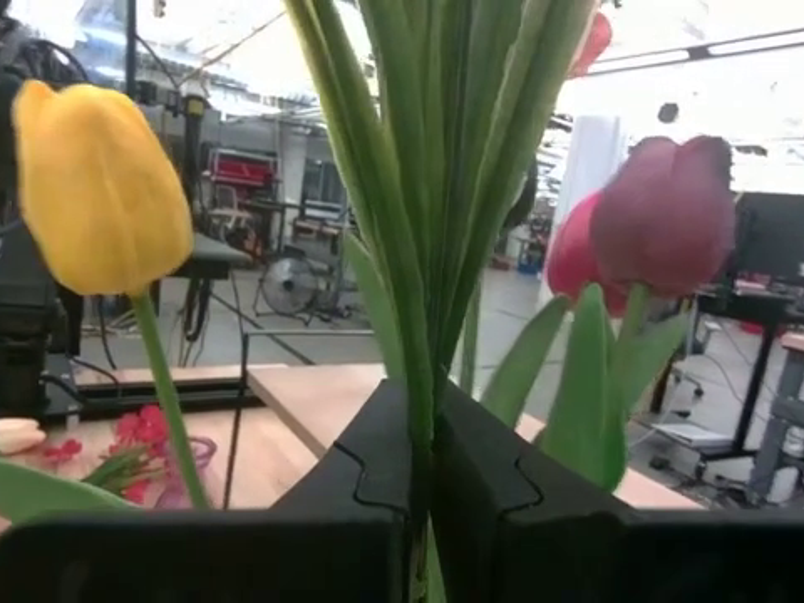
Operator: Split the photo with one vertical cut so the dark tulip located at (664, 220) and the yellow tulip located at (101, 198) land in different parts: is the dark tulip located at (664, 220) in the right or left part?
Robot: Right.
Operator: If the gripper moved sideways into the yellow tulip located at (101, 198), which side of the gripper, right or left, would trail behind the contact, as the camera sees it?
Robot: Right.
Operator: Which half of the photo would you search to find the dark tulip located at (664, 220), right or left?
Robot: Right.
